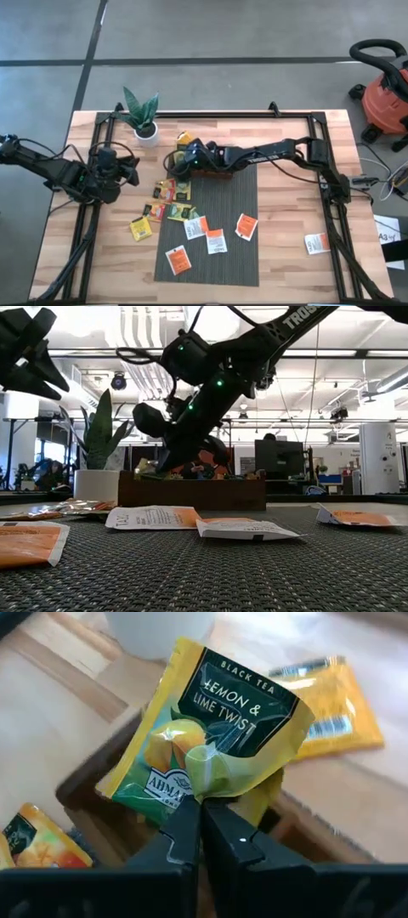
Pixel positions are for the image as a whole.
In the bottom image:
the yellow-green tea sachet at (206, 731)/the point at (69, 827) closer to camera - The yellow-green tea sachet at (206, 731).
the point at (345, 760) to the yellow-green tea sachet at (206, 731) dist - 11 cm.
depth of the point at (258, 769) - 10 cm.
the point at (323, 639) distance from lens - 22 cm.
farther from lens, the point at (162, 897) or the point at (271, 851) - The point at (271, 851).
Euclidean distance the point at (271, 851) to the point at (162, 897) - 4 cm.
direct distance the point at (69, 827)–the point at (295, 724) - 16 cm.
